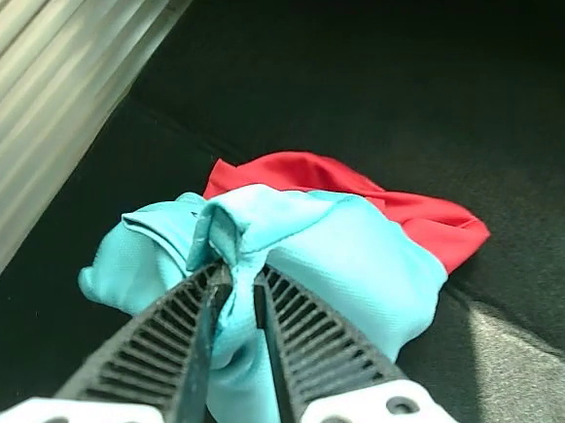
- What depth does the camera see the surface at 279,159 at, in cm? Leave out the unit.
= 32
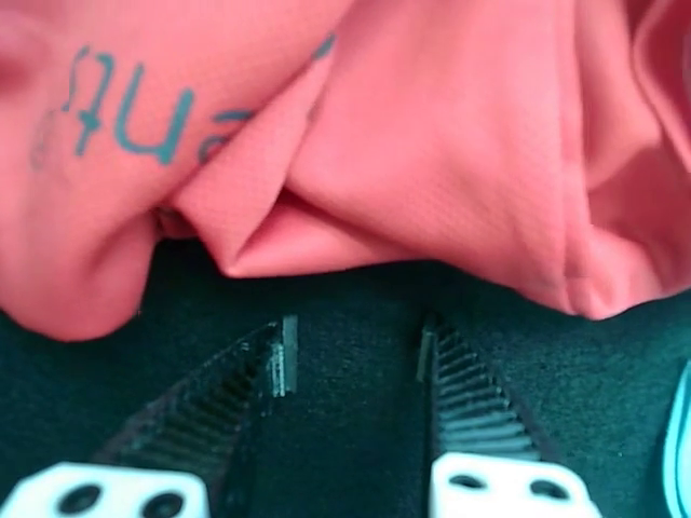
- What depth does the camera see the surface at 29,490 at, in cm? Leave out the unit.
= 7
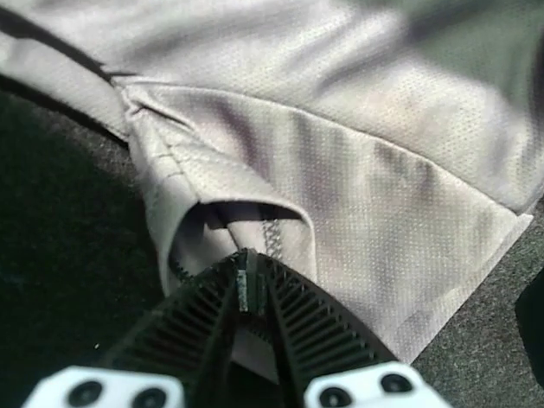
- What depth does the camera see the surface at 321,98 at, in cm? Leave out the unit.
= 13
